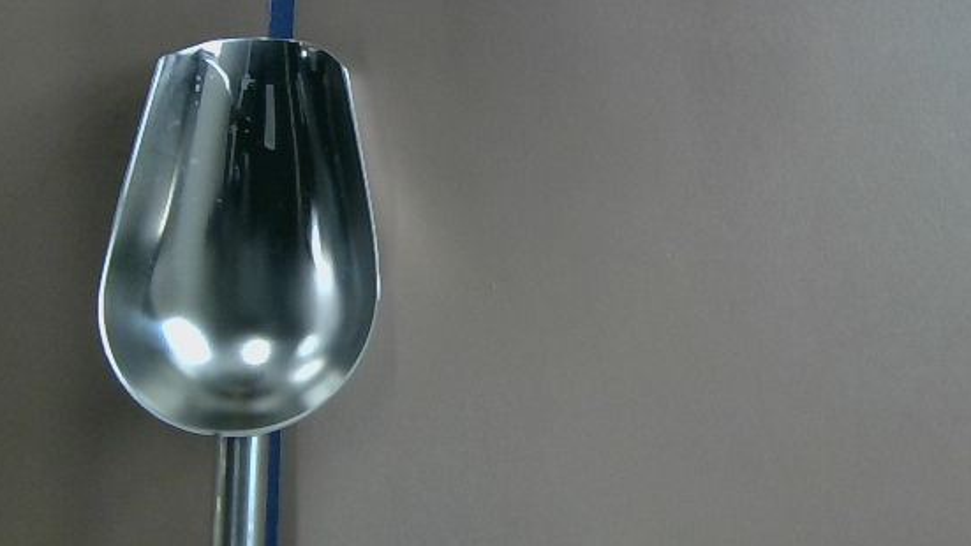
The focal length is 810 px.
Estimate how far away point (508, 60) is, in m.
0.334
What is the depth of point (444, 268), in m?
0.337
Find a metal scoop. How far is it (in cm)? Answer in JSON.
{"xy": [237, 293], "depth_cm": 30.1}
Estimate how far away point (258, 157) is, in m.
0.309
